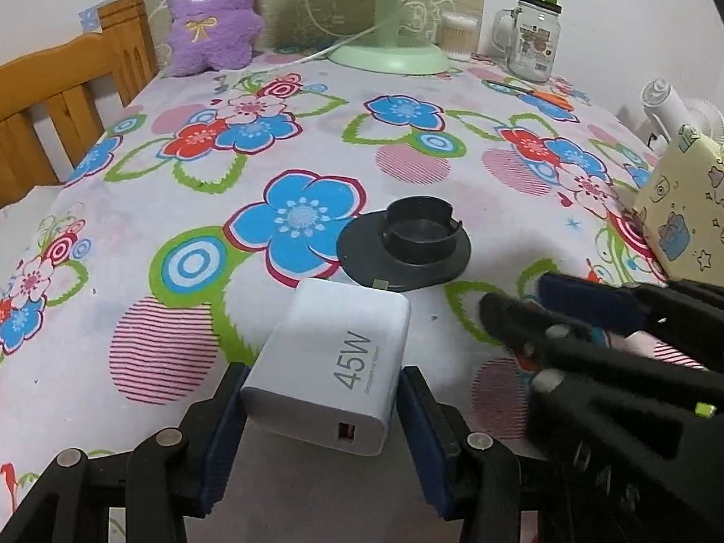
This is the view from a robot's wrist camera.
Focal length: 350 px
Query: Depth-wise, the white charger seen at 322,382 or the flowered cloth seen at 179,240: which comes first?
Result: white charger
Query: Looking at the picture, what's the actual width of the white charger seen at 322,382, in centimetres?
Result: 4.3
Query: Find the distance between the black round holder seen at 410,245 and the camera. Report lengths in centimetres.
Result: 16.7
